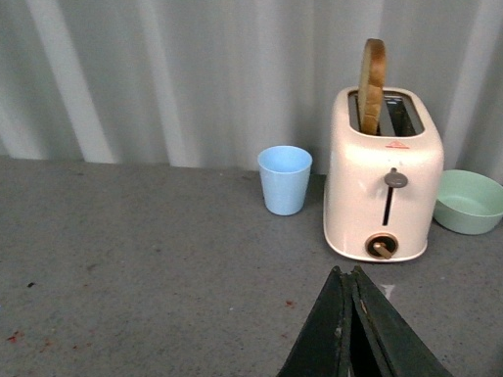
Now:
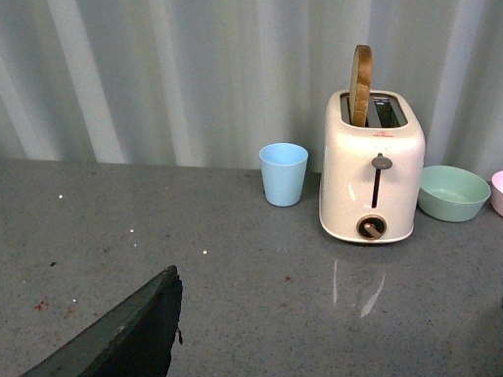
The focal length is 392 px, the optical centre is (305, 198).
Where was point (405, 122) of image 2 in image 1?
[421, 129]
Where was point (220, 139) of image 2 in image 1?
[216, 138]
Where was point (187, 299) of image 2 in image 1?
[177, 328]
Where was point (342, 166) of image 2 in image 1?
[351, 181]
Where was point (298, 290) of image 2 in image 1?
[300, 317]
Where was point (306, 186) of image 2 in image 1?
[309, 192]
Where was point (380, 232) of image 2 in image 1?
[390, 251]
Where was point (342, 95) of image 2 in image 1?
[350, 93]
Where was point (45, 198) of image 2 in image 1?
[26, 204]
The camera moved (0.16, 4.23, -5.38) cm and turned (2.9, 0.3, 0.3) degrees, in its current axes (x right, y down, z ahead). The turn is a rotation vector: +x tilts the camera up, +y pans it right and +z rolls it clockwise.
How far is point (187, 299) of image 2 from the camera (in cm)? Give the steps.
In image 1: (177, 328)
Lens distortion: small
Without the rotation = (177, 328) rotated by (-2.9, -0.3, -0.3) degrees = (173, 351)
Disparity in y = 351 - 299 = 52 px
Pixels from centre = 351 - 198 = 153 px
Depth = (focal length · move down - pixels from centre · move ahead) / disparity = (392 · 4.23 - 153 · (-5.38)) / 52 = (1658.16 - (-823.14)) / 52 = 2481.3 / 52 = 47.7 cm
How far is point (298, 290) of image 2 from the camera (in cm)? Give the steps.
In image 1: (300, 317)
Lens distortion: small
Without the rotation = (300, 317) rotated by (-2.9, -0.3, -0.3) degrees = (299, 339)
Disparity in y = 339 - 290 = 49 px
Pixels from centre = 339 - 198 = 141 px
Depth = (focal length · move down - pixels from centre · move ahead) / disparity = (392 · 4.23 - 141 · (-5.38)) / 49 = (1658.16 - (-758.58)) / 49 = 2416.74 / 49 = 49.3 cm
